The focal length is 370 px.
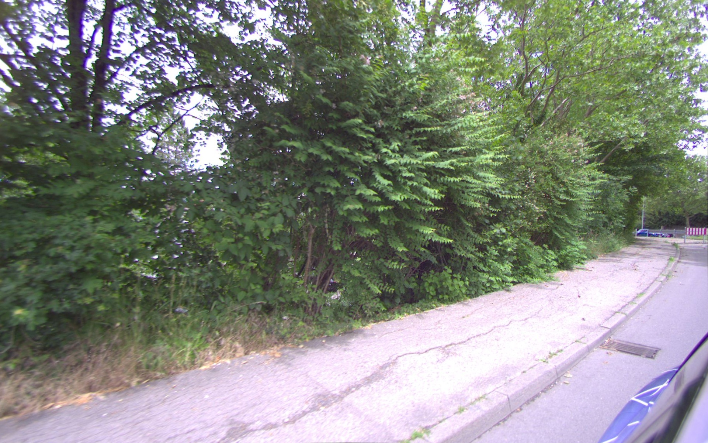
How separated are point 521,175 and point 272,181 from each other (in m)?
6.89

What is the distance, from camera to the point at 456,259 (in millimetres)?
7209

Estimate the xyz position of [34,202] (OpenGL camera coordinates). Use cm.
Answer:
(-280, 12, -326)

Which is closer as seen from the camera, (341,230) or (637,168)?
(341,230)

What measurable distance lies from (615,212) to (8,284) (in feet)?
68.6

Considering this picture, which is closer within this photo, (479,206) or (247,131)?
(247,131)

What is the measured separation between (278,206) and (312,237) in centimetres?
101

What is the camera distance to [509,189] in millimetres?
6974

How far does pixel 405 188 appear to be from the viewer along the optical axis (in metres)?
4.53

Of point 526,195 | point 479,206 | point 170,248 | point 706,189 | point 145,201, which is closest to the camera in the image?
point 170,248

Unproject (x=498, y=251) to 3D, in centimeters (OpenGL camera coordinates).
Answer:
(288, -64, -705)

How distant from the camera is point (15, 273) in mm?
2762

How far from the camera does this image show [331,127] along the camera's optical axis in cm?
440

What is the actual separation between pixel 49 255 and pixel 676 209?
96051mm

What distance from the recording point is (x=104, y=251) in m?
3.01

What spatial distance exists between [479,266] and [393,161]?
336 centimetres

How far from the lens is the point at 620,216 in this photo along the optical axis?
1828 centimetres

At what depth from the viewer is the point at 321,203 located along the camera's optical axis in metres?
4.53

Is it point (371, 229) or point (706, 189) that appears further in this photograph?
point (706, 189)

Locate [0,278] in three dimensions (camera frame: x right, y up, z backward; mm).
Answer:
(-2376, -400, -2492)

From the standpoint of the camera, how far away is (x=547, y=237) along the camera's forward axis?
399 inches

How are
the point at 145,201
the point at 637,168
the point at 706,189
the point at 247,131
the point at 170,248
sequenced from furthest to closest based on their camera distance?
the point at 706,189 → the point at 637,168 → the point at 247,131 → the point at 145,201 → the point at 170,248

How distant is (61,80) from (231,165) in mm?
1656
